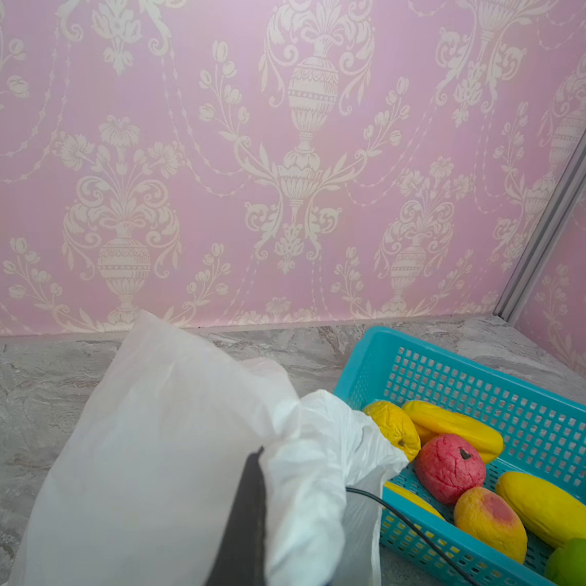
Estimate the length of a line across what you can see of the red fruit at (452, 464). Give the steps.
Actual size ≈ 7.6 cm
Edge pixels: (422, 484), (476, 450)
Apparent size = sqrt((476 - 422)^2 + (484 - 450)^2) = 64 px
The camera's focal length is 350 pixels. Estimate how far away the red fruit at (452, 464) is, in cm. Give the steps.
Distance = focal length * actual size / apparent size = 350 * 7.6 / 64 = 41.6 cm
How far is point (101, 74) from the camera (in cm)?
46.0
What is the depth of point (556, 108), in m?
0.68
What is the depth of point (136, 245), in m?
0.57
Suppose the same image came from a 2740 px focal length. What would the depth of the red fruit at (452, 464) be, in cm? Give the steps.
Distance = focal length * actual size / apparent size = 2740 * 7.6 / 64 = 325.4 cm
